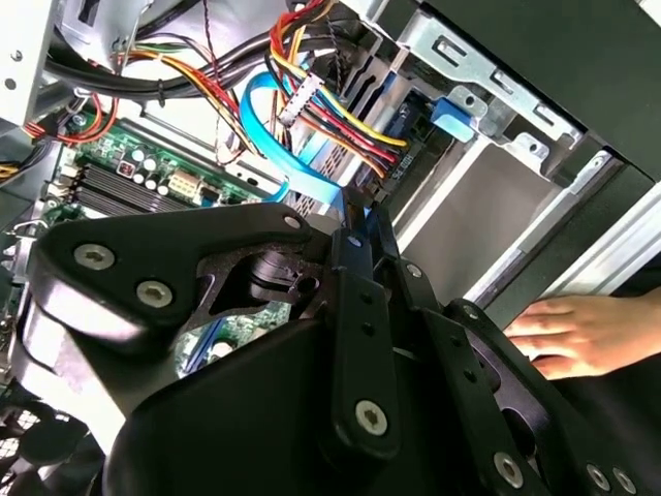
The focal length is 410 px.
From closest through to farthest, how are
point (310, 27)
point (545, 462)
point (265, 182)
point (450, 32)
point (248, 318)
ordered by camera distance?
1. point (545, 462)
2. point (450, 32)
3. point (310, 27)
4. point (265, 182)
5. point (248, 318)

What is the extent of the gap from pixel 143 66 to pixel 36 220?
0.449ft

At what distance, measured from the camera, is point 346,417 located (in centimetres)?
6.3

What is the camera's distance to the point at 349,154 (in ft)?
0.60

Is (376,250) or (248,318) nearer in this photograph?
(376,250)

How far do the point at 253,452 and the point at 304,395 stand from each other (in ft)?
0.05

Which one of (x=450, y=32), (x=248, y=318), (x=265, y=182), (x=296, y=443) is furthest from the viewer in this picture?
(x=248, y=318)

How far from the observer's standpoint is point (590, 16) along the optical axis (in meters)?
0.13

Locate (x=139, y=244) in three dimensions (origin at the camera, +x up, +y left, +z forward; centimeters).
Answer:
(0.0, 3.6, 7.8)

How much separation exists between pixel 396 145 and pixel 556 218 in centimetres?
7.8

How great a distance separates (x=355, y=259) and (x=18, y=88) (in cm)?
12.6

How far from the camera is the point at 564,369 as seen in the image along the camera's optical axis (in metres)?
0.40

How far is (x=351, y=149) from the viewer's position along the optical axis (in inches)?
6.30

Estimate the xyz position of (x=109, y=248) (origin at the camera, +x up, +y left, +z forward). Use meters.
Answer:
(0.000, 0.040, 0.074)

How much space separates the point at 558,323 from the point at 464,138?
0.32m

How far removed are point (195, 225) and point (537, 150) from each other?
143 millimetres

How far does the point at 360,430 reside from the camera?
0.06 meters

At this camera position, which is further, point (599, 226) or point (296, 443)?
point (599, 226)

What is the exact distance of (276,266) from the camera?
10.9 centimetres

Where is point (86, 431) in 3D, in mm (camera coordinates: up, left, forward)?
(-150, 197, 327)

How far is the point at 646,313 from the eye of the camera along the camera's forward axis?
402mm

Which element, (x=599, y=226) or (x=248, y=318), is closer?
(x=599, y=226)

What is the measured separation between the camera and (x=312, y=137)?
0.24m
